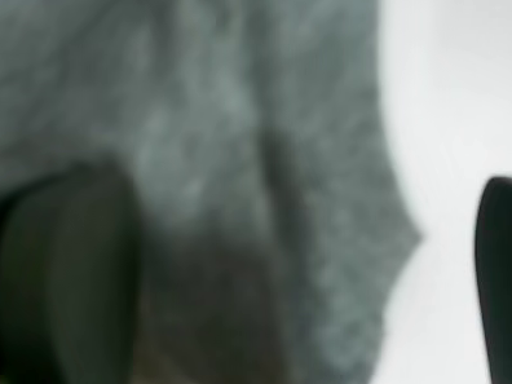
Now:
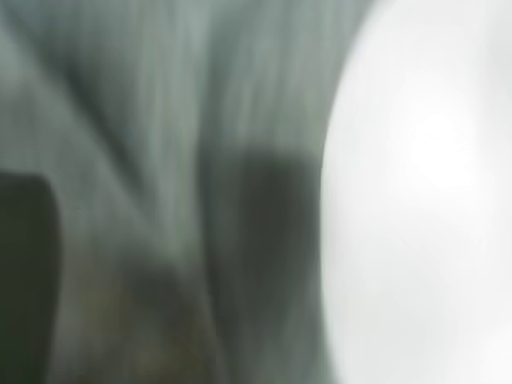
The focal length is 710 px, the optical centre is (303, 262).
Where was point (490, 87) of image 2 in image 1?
out of view
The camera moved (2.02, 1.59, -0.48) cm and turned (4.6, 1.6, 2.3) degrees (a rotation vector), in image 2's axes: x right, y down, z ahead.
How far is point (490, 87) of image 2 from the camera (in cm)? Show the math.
Same point in image 1: out of view, so can't triangulate
Depth by eye ≈ 18.3 cm
